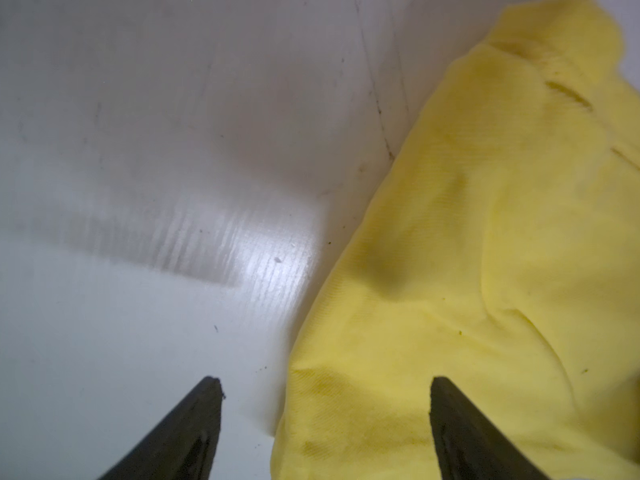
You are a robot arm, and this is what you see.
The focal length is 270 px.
Which is closer to the camera if you compare pixel (556,354) and pixel (231,205)? Answer: Pixel (231,205) is in front.
Work out which of pixel (505,390) and pixel (87,257) is closer to the camera. Answer: pixel (87,257)
How much distance separates the camera from pixel (609,349)? Answer: Maybe 16.0 cm.
Compared with pixel (104,240), is pixel (627,393) farther from the camera? Yes or no? Answer: Yes
Pixel (104,240) from pixel (609,349), distance? Answer: Best guess: 27.6 cm.
How far is pixel (87,257) away from pixel (505,390)? Answer: Best guess: 22.9 cm.
